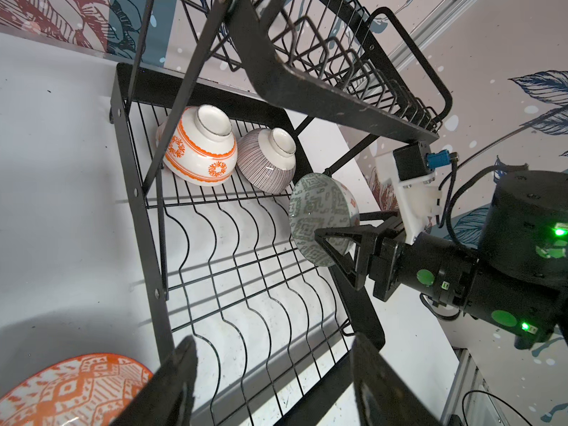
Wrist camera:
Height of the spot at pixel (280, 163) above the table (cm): 7.5
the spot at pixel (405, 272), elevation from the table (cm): 17.3
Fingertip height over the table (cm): 20.2
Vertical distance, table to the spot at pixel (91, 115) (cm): 0.0
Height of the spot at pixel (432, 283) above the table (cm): 19.1
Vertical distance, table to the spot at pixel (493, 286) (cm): 23.3
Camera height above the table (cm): 29.0
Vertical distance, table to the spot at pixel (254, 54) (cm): 24.0
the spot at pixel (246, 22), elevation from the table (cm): 24.3
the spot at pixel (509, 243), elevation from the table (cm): 26.0
